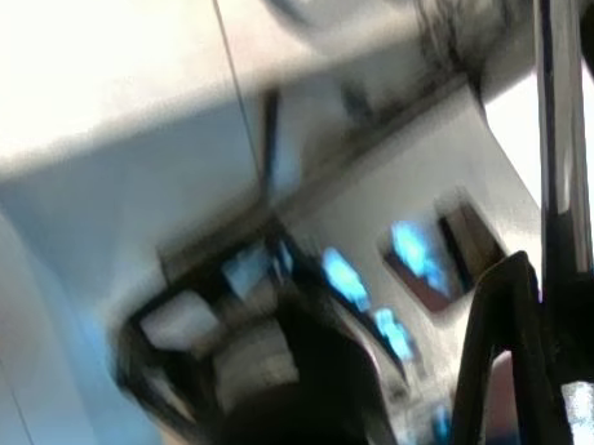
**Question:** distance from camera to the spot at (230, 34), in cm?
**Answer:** 124.2 centimetres, roughly.

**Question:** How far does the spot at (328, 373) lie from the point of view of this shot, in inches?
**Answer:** The depth is 15.0 inches.

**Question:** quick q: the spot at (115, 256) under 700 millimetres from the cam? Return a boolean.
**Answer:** False

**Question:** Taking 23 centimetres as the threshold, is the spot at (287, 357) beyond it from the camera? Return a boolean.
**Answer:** True

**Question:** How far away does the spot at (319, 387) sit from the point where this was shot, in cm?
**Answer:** The spot at (319, 387) sits about 37.2 centimetres away.

